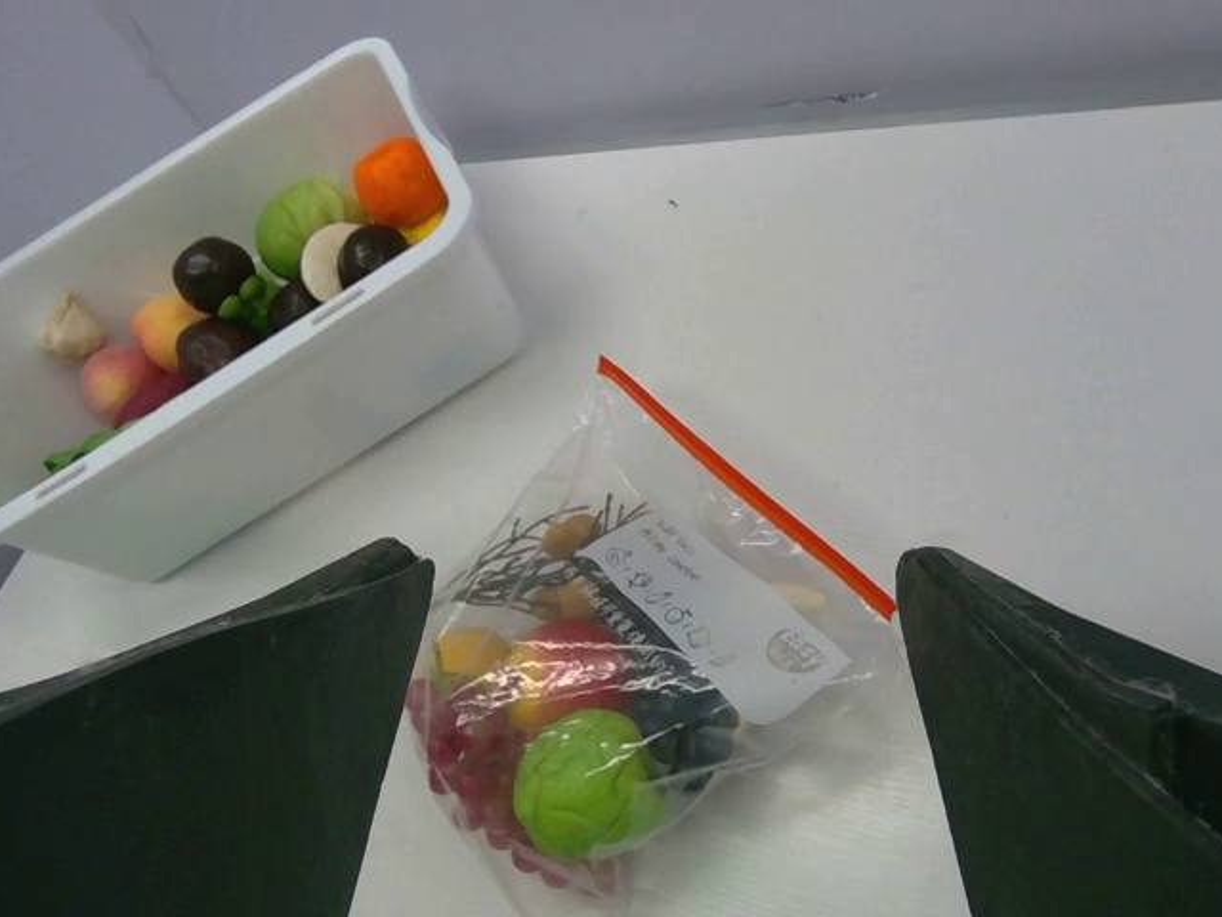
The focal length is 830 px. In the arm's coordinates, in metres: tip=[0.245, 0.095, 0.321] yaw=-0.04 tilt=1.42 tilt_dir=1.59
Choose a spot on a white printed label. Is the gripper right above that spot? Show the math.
White printed label: at (722, 612)
Where the gripper would land: (873, 806)
Gap right in the image: about -0.052 m
Gap up in the image: about 0.079 m
Image right, in the arm's axes = (cos(yaw), sin(yaw)) = (cos(-0.04), sin(-0.04)) = (0.999, -0.040)
Image up, in the arm's axes = (-sin(yaw), cos(yaw)) = (0.040, 0.999)
Move = gap right * image right + gap up * image up = -0.052 * (0.999, -0.040) + 0.079 * (0.040, 0.999) = (-0.049, 0.081) m
New position = tip + move = (0.245, 0.095) + (-0.049, 0.081) = (0.196, 0.176) m
Length of the move = sqrt((-0.049)^2 + 0.081^2) = 0.095 m
Lined up (within 0.02 m)? 0.095 >= 0.02, so no
